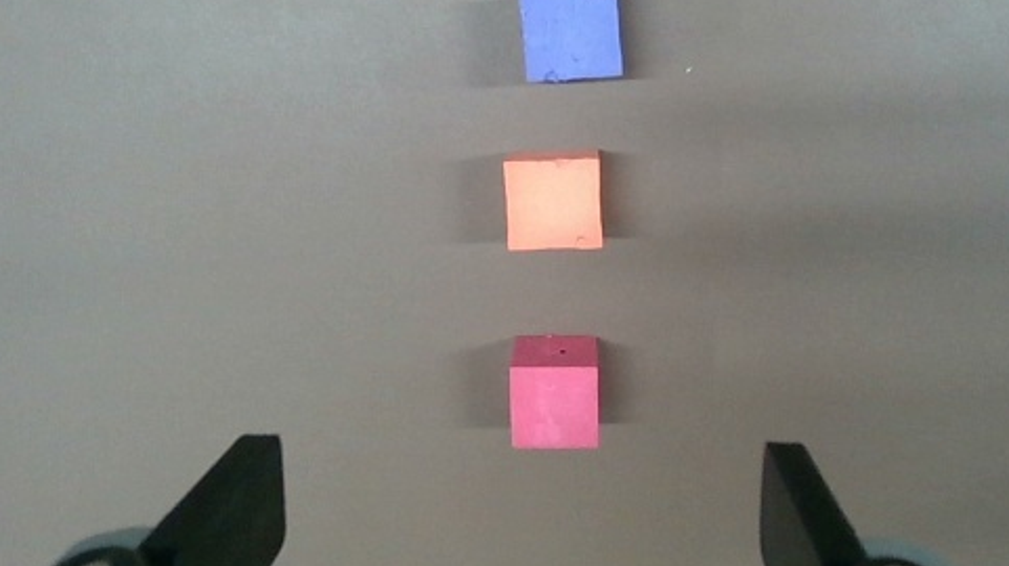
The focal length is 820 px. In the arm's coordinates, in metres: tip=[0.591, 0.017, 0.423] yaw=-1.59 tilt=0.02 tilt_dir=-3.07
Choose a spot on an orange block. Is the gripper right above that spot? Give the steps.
Orange block: at (552, 202)
Going straight down, the gripper lands at: (558, 212)
Error right in the image ≈ -0.003 m
Error up in the image ≈ 0.007 m
Image right, in the arm's axes = (cos(yaw), sin(yaw)) = (cos(-1.59), sin(-1.59)) = (-0.019, -1.000)
Image up, in the arm's axes = (-sin(yaw), cos(yaw)) = (1.000, -0.019)
Move = error right × image right + error up × image up = -0.003 × (-0.019, -1.000) + 0.007 × (1.000, -0.019) = (0.007, 0.003) m
Goal = tip + move = (0.591, 0.017) + (0.007, 0.003) = (0.598, 0.020) m
Length of the move = √(0.007² + 0.003²) = 0.008 m
Lined up (within 0.02 m)? 0.008 < 0.02, so yes
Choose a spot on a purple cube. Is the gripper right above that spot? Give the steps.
Purple cube: at (571, 34)
Going straight down, the gripper lands at: (558, 212)
Error right in the image ≈ 0.011 m
Error up in the image ≈ 0.114 m
Image right, in the arm's axes = (cos(yaw), sin(yaw)) = (cos(-1.59), sin(-1.59)) = (-0.019, -1.000)
Image up, in the arm's axes = (-sin(yaw), cos(yaw)) = (1.000, -0.019)
Move = error right × image right + error up × image up = 0.011 × (-0.019, -1.000) + 0.114 × (1.000, -0.019) = (0.114, -0.013) m
Goal = tip + move = (0.591, 0.017) + (0.114, -0.013) = (0.705, 0.004) m
Length of the move = √(0.114² + (-0.013)²) = 0.115 m
Lined up (within 0.02 m)? 0.115 ≥ 0.02, so no
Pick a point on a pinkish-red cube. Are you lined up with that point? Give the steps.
Pinkish-red cube: at (554, 395)
Going straight down, the gripper lands at: (558, 212)
Error right in the image ≈ -0.006 m
Error up in the image ≈ -0.127 m
Image right, in the arm's axes = (cos(yaw), sin(yaw)) = (cos(-1.59), sin(-1.59)) = (-0.019, -1.000)
Image up, in the arm's axes = (-sin(yaw), cos(yaw)) = (1.000, -0.019)
Move = error right × image right + error up × image up = -0.006 × (-0.019, -1.000) + (-0.127) × (1.000, -0.019) = (-0.127, 0.008) m
Goal = tip + move = (0.591, 0.017) + (-0.127, 0.008) = (0.464, 0.025) m
Length of the move = √((-0.127)² + 0.008²) = 0.127 m
Lined up (within 0.02 m)? 0.127 ≥ 0.02, so no
